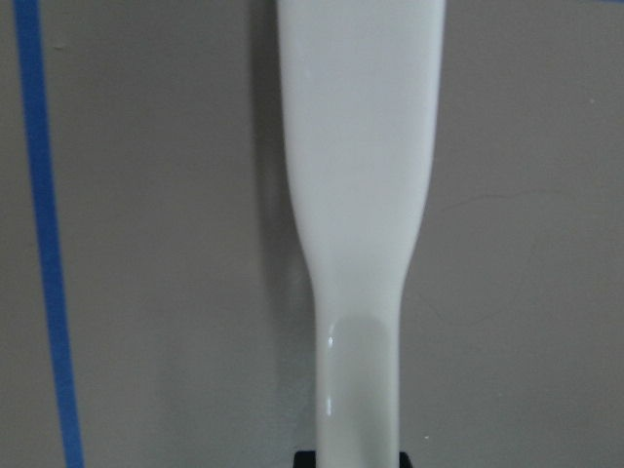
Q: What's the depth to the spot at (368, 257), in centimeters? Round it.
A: 17 cm
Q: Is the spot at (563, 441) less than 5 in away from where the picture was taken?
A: No
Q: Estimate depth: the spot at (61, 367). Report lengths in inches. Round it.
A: 9 in
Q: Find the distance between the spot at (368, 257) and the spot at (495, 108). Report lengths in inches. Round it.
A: 4 in
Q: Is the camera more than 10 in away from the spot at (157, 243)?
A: No
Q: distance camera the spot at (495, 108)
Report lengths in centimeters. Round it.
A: 20 cm
